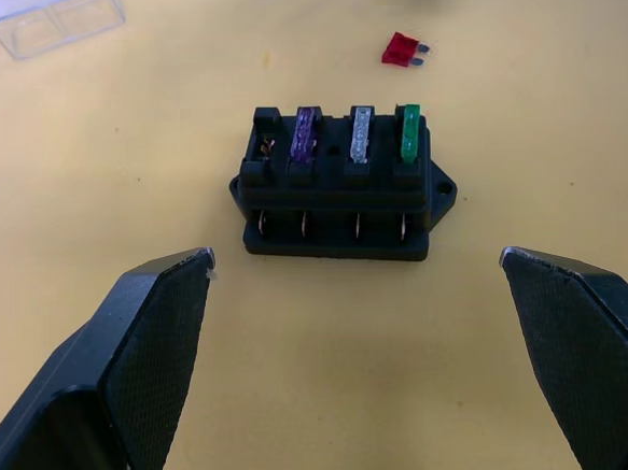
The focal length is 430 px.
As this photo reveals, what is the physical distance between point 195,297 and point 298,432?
2.19 inches

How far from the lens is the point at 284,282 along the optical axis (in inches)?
5.72

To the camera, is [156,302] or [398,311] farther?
[398,311]

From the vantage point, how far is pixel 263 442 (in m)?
0.119

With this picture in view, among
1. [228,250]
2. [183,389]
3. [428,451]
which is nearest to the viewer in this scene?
[183,389]

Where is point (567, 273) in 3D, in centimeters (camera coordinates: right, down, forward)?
(4.6, 0.7, 7.7)

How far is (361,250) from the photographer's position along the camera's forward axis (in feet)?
0.438

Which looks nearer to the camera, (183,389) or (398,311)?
(183,389)

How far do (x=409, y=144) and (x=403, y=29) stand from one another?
4.11 inches

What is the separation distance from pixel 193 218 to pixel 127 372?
104mm

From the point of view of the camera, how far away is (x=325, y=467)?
0.117 metres

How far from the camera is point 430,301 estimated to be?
135 mm

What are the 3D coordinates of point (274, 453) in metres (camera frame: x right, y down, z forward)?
(-0.011, 0.061, 0.118)

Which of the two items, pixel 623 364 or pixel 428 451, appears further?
pixel 428 451

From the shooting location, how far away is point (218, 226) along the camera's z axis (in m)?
0.159

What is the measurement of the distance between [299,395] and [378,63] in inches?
5.60

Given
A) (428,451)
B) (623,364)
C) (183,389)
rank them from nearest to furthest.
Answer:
(623,364) → (183,389) → (428,451)

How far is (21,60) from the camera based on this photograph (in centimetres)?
21.7

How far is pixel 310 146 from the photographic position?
131 millimetres

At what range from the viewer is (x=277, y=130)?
0.454ft

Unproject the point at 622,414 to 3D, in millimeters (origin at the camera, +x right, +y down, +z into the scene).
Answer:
(46, 27, 63)

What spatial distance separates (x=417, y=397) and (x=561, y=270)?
0.060 meters
